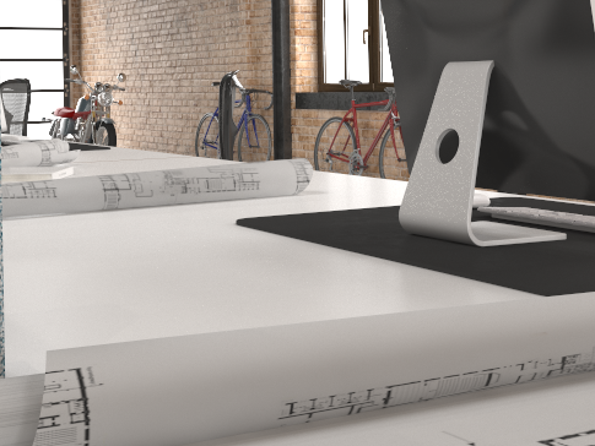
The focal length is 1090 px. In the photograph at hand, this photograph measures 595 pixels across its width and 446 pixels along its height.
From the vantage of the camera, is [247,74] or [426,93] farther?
[247,74]

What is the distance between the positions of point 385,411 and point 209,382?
0.16 metres

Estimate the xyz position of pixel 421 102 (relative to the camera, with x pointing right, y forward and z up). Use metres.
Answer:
(0.21, 1.87, 0.21)

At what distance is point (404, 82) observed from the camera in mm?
1910

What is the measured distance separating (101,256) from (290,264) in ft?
0.96

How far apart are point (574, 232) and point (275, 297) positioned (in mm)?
681

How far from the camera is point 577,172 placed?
1.62 metres

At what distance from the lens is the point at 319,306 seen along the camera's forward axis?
1.26 m

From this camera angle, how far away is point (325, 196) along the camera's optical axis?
8.01 ft

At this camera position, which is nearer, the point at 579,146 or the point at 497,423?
the point at 497,423

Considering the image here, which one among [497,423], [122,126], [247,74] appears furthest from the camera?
[122,126]

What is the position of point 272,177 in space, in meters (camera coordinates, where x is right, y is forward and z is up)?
(-0.05, 2.42, 0.10)

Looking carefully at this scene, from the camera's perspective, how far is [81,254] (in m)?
1.65

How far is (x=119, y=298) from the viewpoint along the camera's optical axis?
132 centimetres

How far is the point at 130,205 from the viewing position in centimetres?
224

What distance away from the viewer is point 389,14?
1897 millimetres

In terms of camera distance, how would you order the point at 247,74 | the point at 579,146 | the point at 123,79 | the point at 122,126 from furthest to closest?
1. the point at 122,126
2. the point at 123,79
3. the point at 247,74
4. the point at 579,146

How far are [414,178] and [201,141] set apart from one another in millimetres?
11365

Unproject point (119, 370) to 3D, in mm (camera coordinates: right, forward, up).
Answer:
(-124, 764, -102)

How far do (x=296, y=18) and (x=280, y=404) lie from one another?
10.4 meters

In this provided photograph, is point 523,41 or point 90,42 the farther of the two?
point 90,42

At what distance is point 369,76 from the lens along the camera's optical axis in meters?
10.4

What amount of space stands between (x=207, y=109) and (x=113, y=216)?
10780mm
